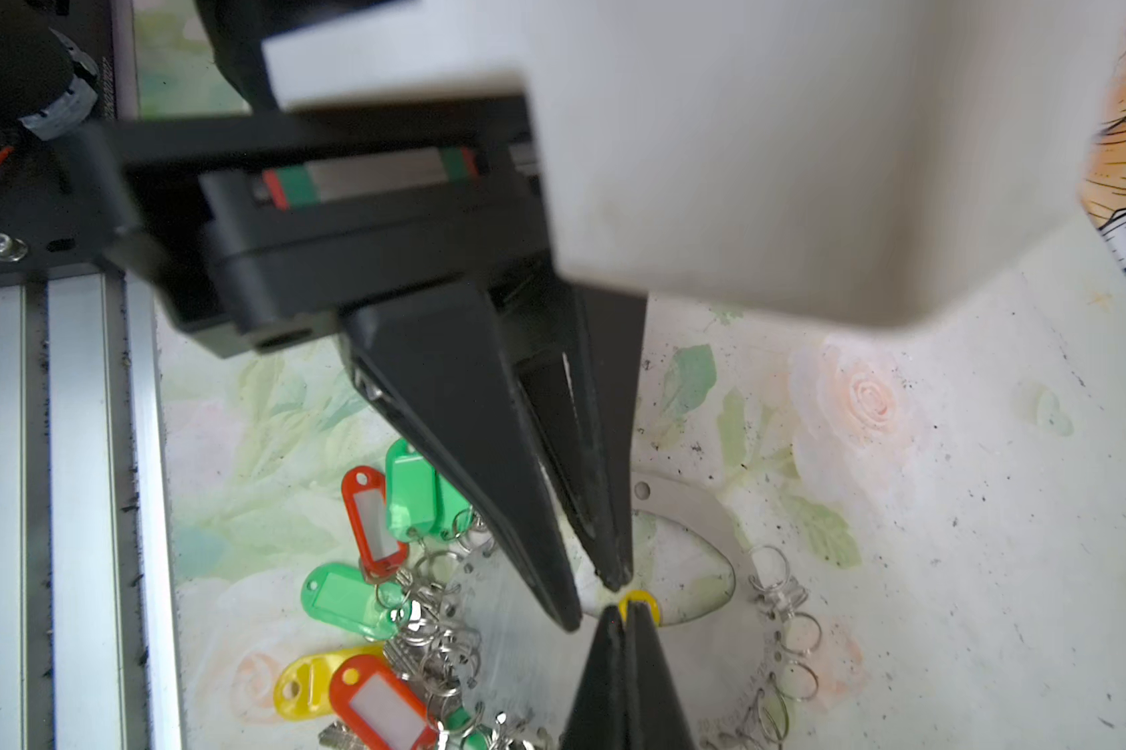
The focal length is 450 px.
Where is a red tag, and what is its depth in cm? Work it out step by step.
Position in the image: (384, 553)
Endpoints: (358, 467), (390, 574)
Apparent size = √((390 − 358)² + (574 − 467)²) = 112 px
Physical size ≈ 5.1 cm
Depth = focal length × physical size / apparent size = 450 × 5.1 / 112 = 20.5 cm
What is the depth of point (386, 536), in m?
0.22
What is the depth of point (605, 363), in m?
0.10
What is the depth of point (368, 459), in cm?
22.5
